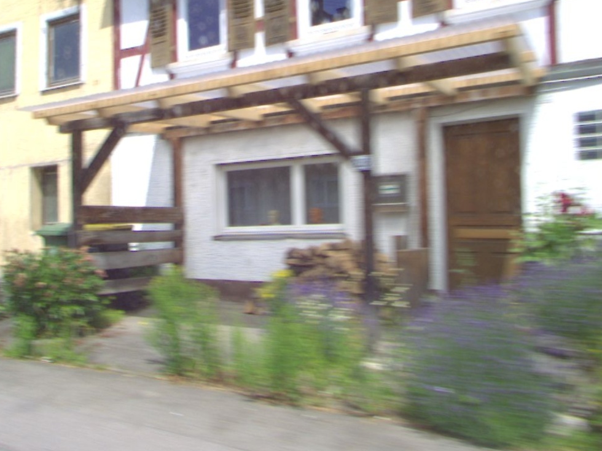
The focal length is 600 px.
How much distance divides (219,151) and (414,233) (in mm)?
2859

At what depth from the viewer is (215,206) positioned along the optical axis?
808cm

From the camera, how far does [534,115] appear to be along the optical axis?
647 centimetres

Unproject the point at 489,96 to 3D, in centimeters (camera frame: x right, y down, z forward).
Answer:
(193, -130, 649)

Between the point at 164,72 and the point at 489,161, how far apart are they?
179 inches

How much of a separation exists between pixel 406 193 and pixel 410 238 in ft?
1.98

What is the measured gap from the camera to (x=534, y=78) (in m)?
6.06

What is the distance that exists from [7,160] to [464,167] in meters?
7.40

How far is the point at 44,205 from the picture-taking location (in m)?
9.62

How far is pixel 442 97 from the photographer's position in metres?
6.70

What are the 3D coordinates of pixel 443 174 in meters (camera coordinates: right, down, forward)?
(1.56, -0.55, 6.93)

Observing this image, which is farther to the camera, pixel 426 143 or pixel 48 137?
pixel 48 137

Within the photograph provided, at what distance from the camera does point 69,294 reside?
580 centimetres

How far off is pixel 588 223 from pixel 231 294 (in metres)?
4.17

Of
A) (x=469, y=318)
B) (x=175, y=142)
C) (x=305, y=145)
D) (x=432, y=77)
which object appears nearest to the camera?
(x=432, y=77)

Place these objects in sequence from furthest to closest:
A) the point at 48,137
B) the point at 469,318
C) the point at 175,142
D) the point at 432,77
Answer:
1. the point at 48,137
2. the point at 175,142
3. the point at 469,318
4. the point at 432,77

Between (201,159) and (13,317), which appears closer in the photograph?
(13,317)

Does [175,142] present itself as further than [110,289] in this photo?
Yes

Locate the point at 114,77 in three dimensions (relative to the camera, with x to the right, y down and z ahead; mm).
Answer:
(-2836, -2181, 8859)

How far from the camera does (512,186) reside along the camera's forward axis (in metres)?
6.73

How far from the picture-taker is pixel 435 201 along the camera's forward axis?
689cm

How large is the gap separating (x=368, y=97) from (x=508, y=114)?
2208 mm

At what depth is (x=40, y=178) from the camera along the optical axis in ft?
31.4
